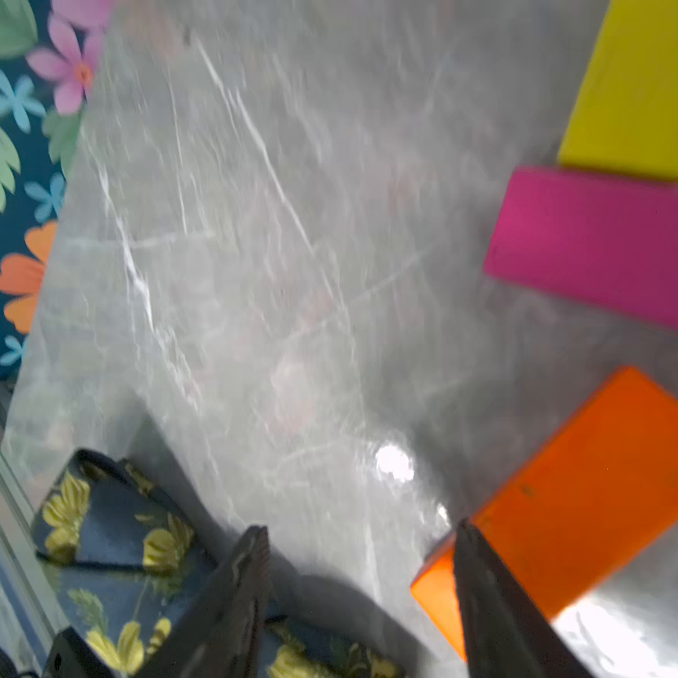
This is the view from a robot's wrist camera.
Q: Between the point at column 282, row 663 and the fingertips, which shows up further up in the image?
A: The fingertips.
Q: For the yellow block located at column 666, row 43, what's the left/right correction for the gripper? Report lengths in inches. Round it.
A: Right by 3in.
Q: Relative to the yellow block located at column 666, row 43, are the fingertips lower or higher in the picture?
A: Lower.
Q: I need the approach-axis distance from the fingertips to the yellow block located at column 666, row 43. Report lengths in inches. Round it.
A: 2in.
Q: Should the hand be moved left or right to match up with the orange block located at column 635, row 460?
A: Right.
